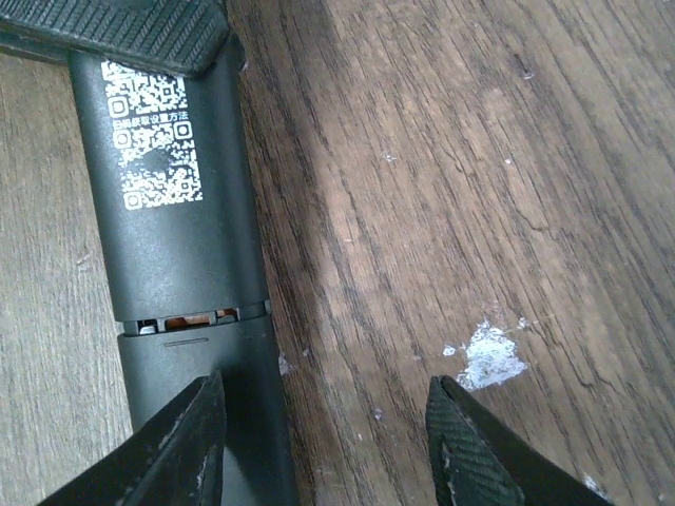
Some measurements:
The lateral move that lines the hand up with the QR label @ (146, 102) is 5cm left.
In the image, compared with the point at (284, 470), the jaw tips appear higher.
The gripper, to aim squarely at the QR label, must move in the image up.
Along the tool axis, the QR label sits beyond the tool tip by 3cm.
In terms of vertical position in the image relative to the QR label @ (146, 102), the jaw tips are further down.
